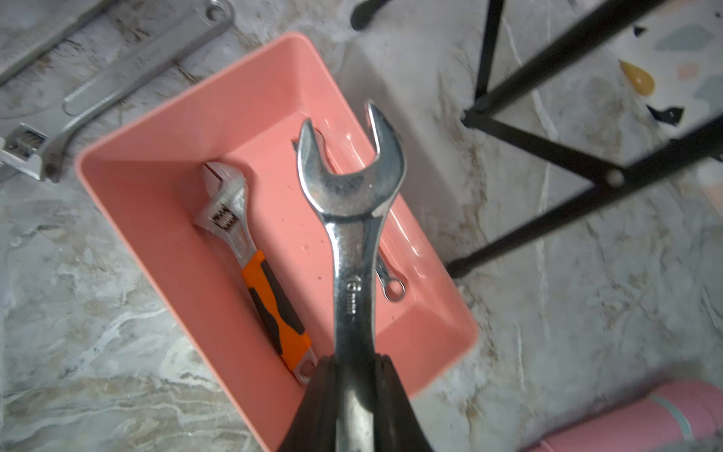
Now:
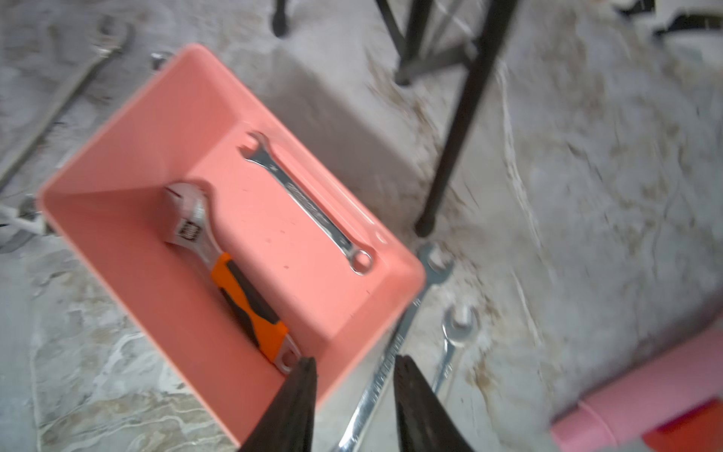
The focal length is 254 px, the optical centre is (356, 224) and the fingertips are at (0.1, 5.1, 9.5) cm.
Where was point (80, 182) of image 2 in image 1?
[124, 150]
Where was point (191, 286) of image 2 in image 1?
[216, 277]
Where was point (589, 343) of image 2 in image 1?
[560, 394]
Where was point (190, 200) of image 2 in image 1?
[232, 186]
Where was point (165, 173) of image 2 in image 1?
[207, 150]
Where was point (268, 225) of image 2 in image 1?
[309, 231]
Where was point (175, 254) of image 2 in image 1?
[202, 239]
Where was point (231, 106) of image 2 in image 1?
[299, 96]
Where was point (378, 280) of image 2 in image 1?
[404, 308]
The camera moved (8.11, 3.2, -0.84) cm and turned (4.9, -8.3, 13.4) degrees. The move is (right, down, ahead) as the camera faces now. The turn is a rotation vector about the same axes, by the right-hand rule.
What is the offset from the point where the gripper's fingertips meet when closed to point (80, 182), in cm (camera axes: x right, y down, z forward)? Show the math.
Same point in image 1: (124, 150)
Lens distortion: small
Without the rotation = (124, 150) rotated by (-4.9, 8.3, -13.4) degrees = (179, 224)
Shift in x = 179 − 80 = 99 px
Pixels from centre = 179 − 356 = -177 px
Depth = (focal length × move right − pixels from centre × move ahead) ÷ shift = (254 × 8.11 − (-177) × (-0.84)) ÷ 99 = (2059.94 − 148.68) ÷ 99 = 1911.26 ÷ 99 = 19.3 cm
Right of the camera ≈ -21.1 cm
Down from the camera ≈ -3.0 cm
Offset = (right, down, depth) − fingertips = (-21.1, -3.0, 19.3) − (0.1, 5.1, 9.5) = (-21.2, -8.1, 9.8) cm
Between the fingers? no
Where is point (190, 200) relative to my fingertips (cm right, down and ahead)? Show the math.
Same point in image 1: (232, 186)
Lens distortion: small
Without the rotation = (232, 186) rotated by (-4.9, 8.3, -13.4) degrees = (272, 233)
Shift in x = 272 − 190 = 82 px
Pixels from centre = 272 − 356 = -84 px
Depth = (focal length × move right − pixels from centre × move ahead) ÷ shift = (254 × 8.11 − (-84) × (-0.84)) ÷ 82 = (2059.94 − 70.56) ÷ 82 = 1989.38 ÷ 82 = 24.3 cm
Right of the camera = (x − centre x) × depth ÷ focal length = (190 − 356) × 24.3 ÷ 254 = -15.9 cm
Down from the camera = (y − centre y) × depth ÷ focal length = (200 − 224) × 24.3 ÷ 254 = -2.3 cm
Offset = (right, down, depth) − fingertips = (-15.9, -2.3, 24.3) − (0.1, 5.1, 9.5) = (-16.0, -7.4, 14.8) cm
Between the fingers? no
